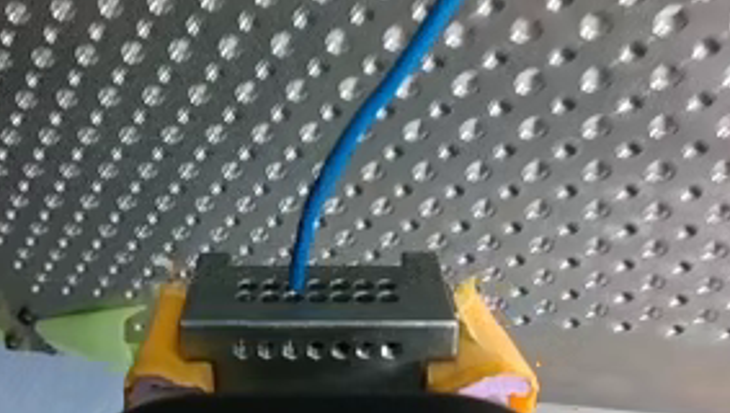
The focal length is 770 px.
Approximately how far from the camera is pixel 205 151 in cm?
31.9

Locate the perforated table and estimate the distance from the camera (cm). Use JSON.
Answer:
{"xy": [76, 63], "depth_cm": 29.3}

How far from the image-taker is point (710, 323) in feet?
1.07

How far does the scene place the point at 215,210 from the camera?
0.34 metres

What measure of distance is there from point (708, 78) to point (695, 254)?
0.08 meters

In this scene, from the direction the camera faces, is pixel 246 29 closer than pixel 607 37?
No

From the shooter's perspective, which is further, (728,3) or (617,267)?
(617,267)

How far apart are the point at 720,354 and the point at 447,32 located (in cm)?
19.2

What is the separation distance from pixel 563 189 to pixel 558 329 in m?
0.09

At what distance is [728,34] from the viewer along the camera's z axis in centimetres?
23.4

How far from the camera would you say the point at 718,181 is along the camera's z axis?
27.4cm

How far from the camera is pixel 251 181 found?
0.32 metres

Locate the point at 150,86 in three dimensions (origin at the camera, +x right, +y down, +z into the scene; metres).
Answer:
(-0.083, -0.046, 0.295)

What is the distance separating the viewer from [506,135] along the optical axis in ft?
0.91

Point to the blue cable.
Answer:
(398, 63)

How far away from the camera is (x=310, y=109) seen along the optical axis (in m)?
0.29

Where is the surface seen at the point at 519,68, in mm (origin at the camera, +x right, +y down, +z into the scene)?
(50, -45, 256)

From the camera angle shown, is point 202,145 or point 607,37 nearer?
point 607,37

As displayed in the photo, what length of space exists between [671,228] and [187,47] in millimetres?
189
